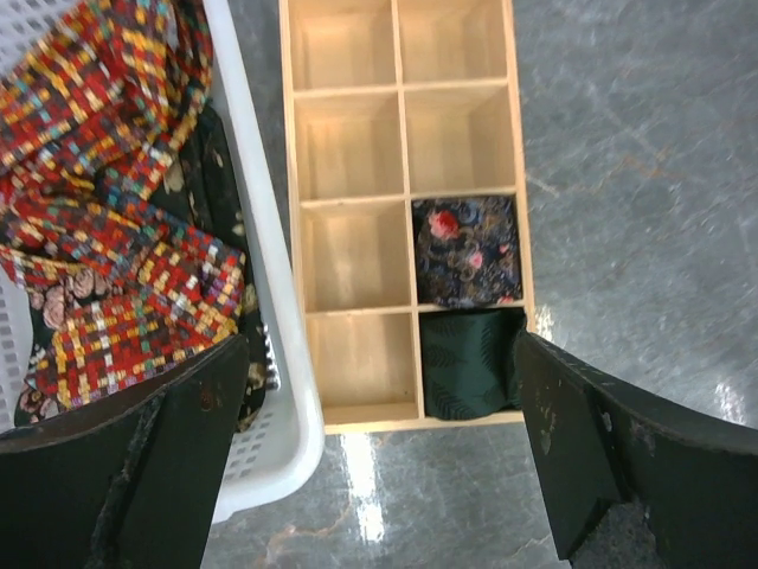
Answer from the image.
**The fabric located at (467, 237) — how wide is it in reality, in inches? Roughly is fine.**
About 3 inches.

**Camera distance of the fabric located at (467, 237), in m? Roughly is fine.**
About 0.29 meters.

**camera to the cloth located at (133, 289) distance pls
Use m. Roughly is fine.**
About 0.33 meters.

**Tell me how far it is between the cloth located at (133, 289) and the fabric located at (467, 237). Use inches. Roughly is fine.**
About 9 inches.

